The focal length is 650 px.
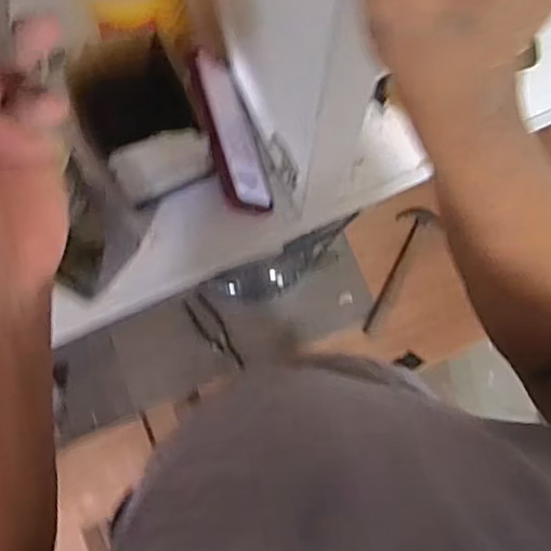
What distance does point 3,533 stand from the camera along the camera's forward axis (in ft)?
1.245

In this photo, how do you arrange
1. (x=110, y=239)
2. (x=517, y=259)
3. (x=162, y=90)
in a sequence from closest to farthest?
(x=517, y=259) < (x=110, y=239) < (x=162, y=90)

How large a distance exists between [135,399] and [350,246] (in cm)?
57.4

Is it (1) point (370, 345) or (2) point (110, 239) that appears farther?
(1) point (370, 345)

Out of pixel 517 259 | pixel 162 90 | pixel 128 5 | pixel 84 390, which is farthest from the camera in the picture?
pixel 84 390

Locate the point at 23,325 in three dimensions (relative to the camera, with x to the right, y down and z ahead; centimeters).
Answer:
(-13.2, 2.6, 34.4)

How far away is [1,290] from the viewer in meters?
0.323

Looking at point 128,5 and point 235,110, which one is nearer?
point 128,5

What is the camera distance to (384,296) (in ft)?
4.693

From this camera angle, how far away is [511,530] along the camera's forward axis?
0.252m

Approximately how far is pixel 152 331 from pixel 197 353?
0.110 metres

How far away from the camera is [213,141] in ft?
2.050

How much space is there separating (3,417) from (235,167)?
0.337 meters

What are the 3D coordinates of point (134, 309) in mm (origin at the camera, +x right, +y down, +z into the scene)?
(-148, 35, 688)

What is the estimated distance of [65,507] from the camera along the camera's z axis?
4.537ft

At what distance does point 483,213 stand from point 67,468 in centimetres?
129.4

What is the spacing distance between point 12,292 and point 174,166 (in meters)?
0.298

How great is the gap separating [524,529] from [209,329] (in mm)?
1212

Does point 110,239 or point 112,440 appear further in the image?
point 112,440

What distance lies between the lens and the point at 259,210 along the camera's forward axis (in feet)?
2.166

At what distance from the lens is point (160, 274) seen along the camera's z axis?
2.255 ft

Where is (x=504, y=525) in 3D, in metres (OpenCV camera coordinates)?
(0.090, 0.098, 0.255)

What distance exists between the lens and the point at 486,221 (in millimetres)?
317
